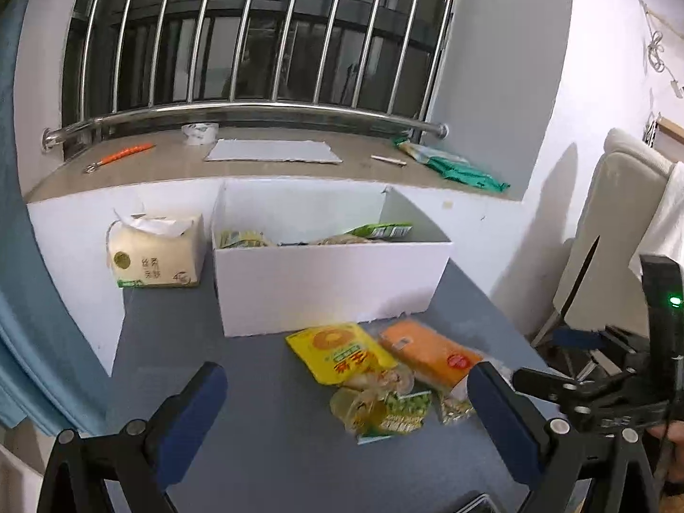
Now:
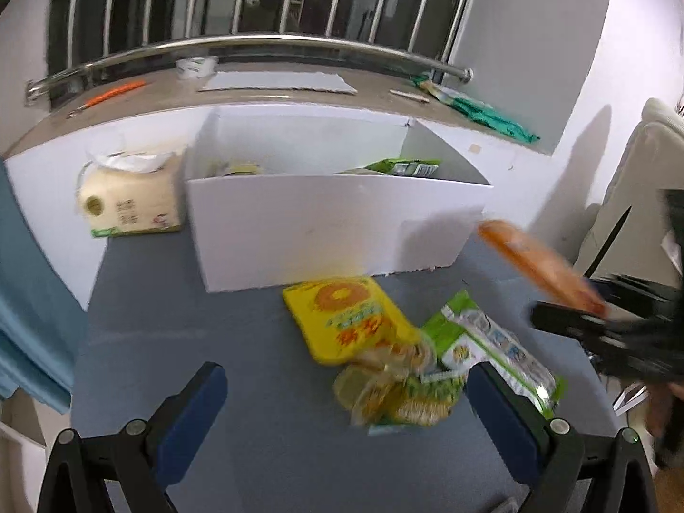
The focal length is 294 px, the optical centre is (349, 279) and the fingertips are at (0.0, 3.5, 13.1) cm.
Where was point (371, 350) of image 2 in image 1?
[361, 375]
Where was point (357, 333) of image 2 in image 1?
[349, 364]
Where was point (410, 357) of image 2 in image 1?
[391, 381]
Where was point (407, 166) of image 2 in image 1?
[385, 229]
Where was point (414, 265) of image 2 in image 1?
[393, 312]
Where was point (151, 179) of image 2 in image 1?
[173, 242]
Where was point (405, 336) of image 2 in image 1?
[385, 364]
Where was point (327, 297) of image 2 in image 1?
[322, 340]
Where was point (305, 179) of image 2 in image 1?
[304, 249]
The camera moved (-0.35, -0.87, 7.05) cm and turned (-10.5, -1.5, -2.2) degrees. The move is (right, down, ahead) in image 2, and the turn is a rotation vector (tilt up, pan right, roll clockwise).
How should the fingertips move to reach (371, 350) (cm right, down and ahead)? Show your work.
In image 1: (361, 375)
Lens distortion: too large to triangulate
Estimated depth ≈ 19.6 cm
Right of the camera = (x - centre x) · depth / focal length = (371 - 349) · 19.6 / 294 = 1.5 cm
Down from the camera = (y - centre y) · depth / focal length = (350 - 279) · 19.6 / 294 = 4.7 cm
Offset = (right, down, depth) - fingertips = (1.5, 4.7, 19.6) - (0.0, 3.5, 13.1) = (1.5, 1.2, 6.5) cm
Would the fingertips close on that exact spot? no
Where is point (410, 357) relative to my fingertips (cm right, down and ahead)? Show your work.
In image 1: (391, 381)
Lens distortion: too large to triangulate
Estimated depth ≈ 20.2 cm
Right of the camera ≈ 4.4 cm
Down from the camera ≈ 5.6 cm
Offset = (right, down, depth) - fingertips = (4.4, 5.6, 20.2) - (0.0, 3.5, 13.1) = (4.4, 2.1, 7.1) cm
Would the fingertips close on that exact spot? no
